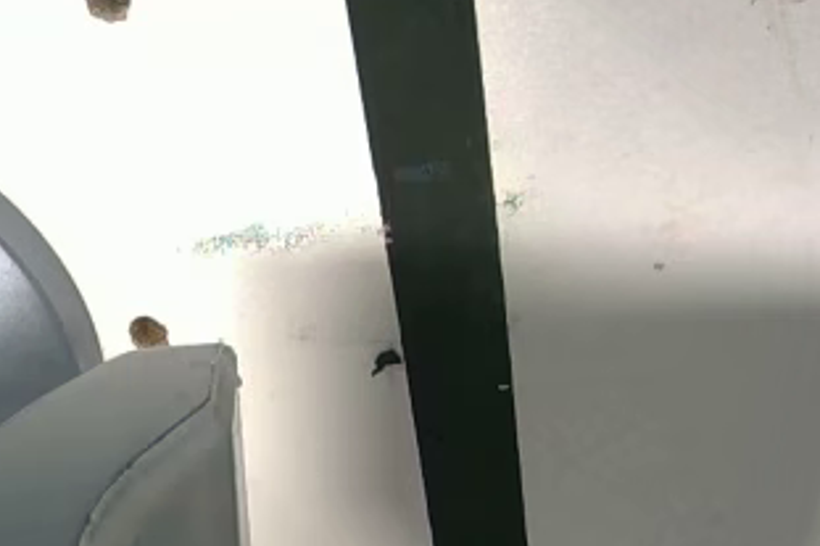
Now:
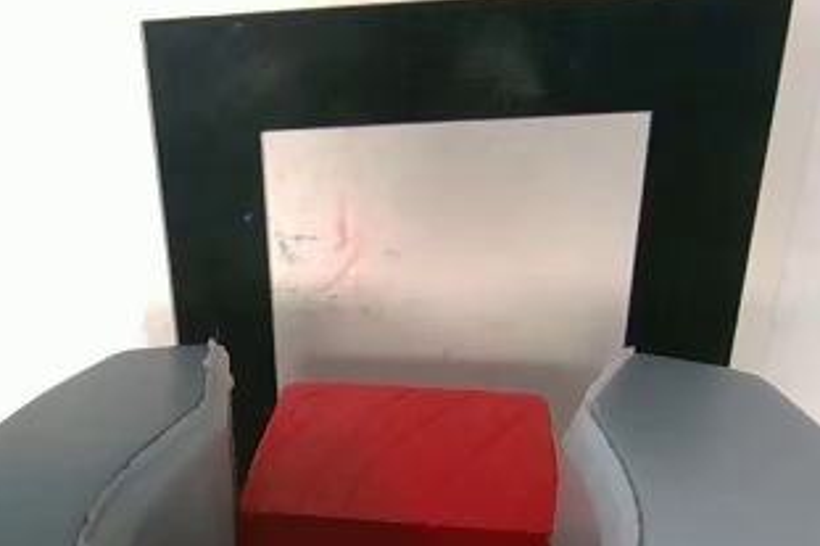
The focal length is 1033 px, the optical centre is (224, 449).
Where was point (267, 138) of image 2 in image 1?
out of view
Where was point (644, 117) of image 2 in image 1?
out of view
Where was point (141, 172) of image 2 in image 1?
out of view
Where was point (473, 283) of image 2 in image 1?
out of view
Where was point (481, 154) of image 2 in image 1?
out of view
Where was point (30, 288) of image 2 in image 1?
out of view
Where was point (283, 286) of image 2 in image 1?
out of view
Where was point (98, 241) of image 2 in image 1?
out of view
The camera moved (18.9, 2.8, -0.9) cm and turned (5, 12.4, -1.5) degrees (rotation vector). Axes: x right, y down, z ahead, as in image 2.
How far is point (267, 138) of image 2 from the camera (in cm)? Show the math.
Match in image 1: out of view, so can't triangulate
Estimated depth ≈ 16.9 cm
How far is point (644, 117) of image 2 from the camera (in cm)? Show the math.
Match in image 1: out of view, so can't triangulate
Estimated depth ≈ 16.0 cm
